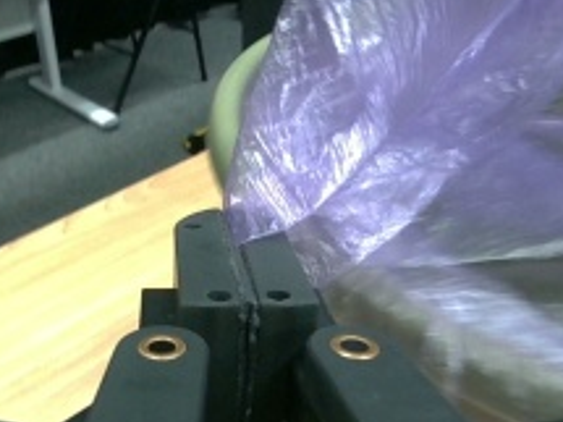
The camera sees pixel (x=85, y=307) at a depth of 35.9 cm.
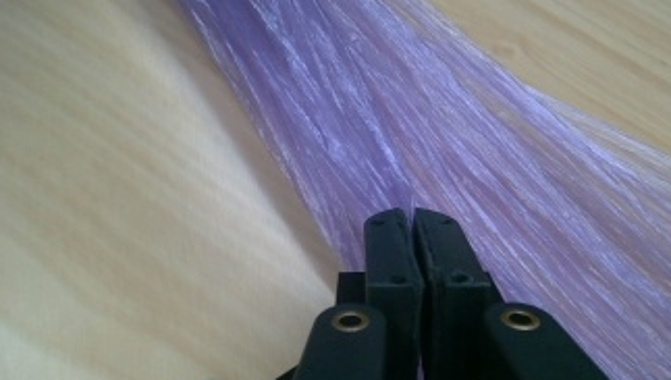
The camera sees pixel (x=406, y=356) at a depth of 7.5 cm.
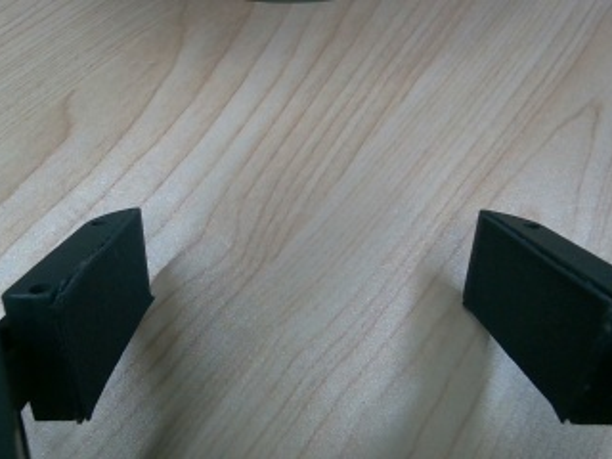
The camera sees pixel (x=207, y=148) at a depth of 12.0 cm.
